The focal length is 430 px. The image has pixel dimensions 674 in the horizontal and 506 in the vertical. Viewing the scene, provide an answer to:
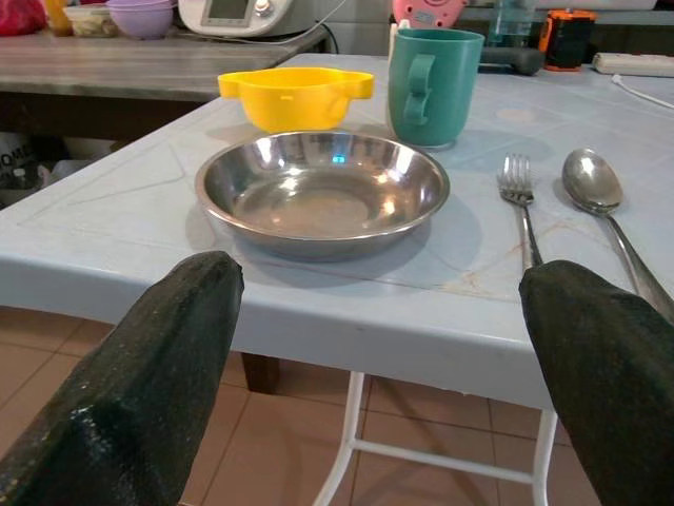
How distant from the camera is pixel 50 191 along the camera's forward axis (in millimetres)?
315

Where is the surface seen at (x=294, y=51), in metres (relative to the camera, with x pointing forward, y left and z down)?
(0.866, 0.091, -0.395)

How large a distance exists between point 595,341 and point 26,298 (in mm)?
302

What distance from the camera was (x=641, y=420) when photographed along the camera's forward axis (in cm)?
6.2

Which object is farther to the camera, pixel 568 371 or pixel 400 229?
pixel 400 229

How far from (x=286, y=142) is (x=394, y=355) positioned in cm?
19.4

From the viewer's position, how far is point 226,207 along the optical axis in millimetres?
280

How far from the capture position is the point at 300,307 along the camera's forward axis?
0.21 metres

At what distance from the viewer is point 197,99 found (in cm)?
61.2

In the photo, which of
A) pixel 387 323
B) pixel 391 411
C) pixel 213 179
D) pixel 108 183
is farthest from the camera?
pixel 391 411

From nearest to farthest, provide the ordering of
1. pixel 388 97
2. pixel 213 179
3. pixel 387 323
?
1. pixel 387 323
2. pixel 213 179
3. pixel 388 97

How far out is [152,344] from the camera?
0.06m

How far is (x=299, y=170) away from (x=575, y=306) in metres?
0.27

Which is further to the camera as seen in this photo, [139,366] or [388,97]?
[388,97]

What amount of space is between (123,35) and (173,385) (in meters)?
1.17

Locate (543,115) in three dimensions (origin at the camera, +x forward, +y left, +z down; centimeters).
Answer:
(50.2, -24.0, -15.4)

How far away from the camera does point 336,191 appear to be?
318 millimetres

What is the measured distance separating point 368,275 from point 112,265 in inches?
5.61

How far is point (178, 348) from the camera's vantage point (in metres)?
0.07

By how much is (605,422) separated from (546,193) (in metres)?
0.29

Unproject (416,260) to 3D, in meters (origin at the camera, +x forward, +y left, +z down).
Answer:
(0.247, -0.045, 0.008)

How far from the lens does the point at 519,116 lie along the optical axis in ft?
1.63

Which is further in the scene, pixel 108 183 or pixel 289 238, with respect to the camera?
pixel 108 183
